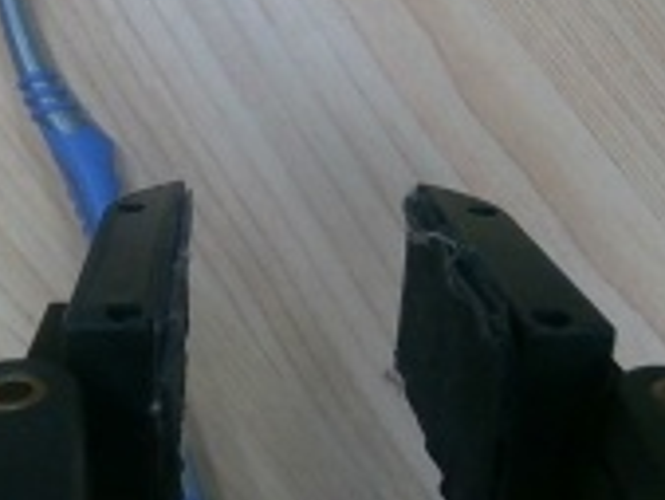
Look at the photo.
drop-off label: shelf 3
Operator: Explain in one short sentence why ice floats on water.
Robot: Ice floats because it is less dense than liquid water.
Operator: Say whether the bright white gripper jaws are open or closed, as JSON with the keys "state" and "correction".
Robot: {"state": "open", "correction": "The gripper jaws are black, not white."}
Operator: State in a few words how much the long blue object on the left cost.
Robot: Can't tell from the photo
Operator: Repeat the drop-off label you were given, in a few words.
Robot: Shelf 3
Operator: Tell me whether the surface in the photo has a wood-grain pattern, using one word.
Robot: Yes
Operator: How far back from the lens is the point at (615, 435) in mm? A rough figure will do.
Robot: 73 millimetres
